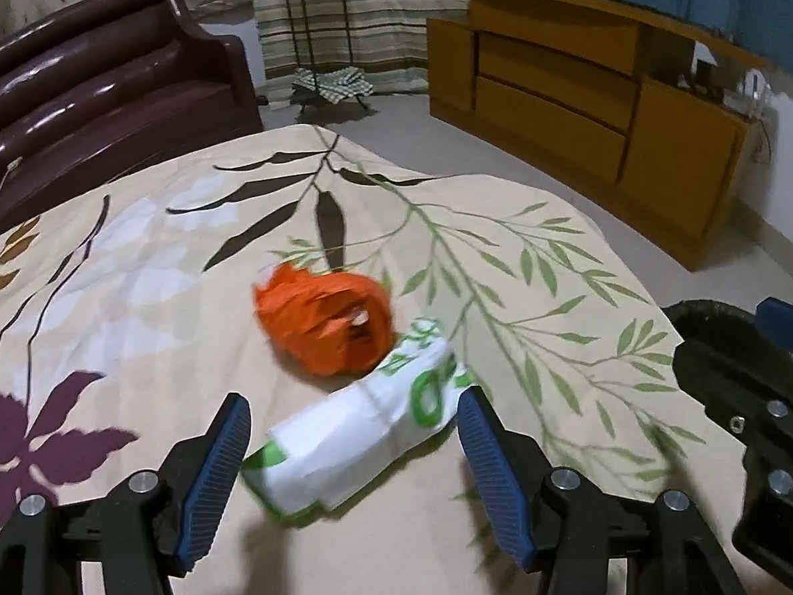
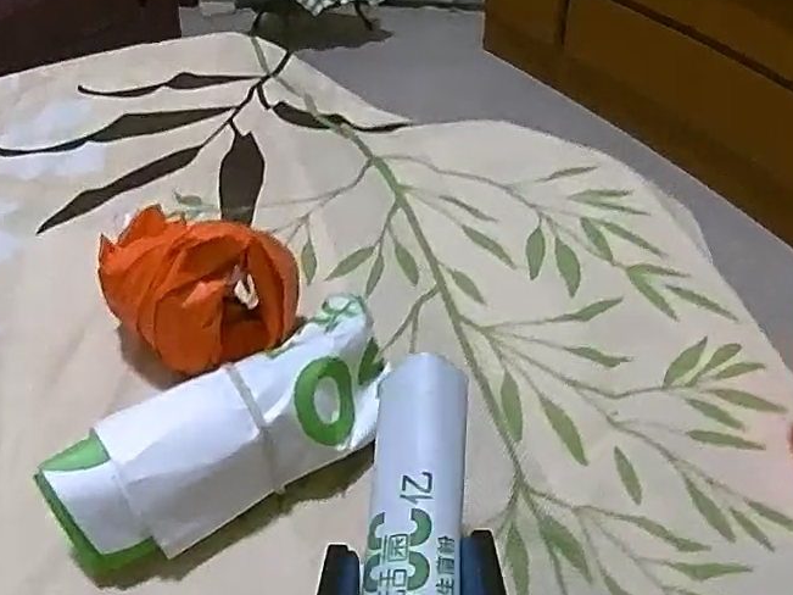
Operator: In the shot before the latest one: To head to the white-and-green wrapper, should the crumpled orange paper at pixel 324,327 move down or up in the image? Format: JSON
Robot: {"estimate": "down"}
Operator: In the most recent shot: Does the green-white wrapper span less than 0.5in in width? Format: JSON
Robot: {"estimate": false}
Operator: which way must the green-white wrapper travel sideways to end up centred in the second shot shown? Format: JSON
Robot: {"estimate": "right"}
